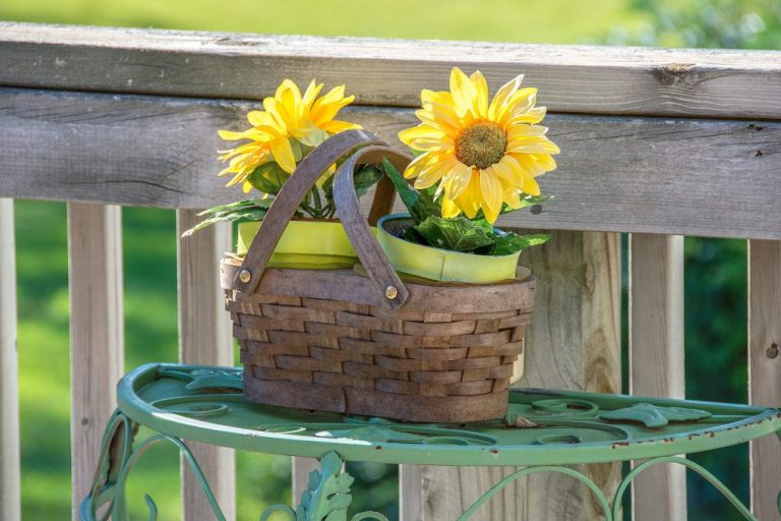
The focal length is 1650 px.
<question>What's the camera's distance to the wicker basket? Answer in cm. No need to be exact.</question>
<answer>It's about 110 centimeters away.</answer>
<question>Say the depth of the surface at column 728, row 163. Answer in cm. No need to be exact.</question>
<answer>Around 124 centimeters.</answer>
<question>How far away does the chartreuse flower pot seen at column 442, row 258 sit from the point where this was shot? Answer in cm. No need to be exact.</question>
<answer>The chartreuse flower pot seen at column 442, row 258 sits about 109 centimeters away.</answer>
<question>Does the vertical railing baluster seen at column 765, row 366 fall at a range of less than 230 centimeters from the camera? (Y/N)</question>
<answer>Y.</answer>
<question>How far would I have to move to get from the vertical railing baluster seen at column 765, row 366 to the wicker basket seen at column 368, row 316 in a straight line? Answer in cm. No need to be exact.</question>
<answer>About 39 centimeters.</answer>
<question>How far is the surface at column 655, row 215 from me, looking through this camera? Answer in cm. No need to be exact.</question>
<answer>I'd say 126 centimeters.</answer>
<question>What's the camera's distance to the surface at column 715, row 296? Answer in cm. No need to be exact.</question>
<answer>Looks like 170 centimeters.</answer>
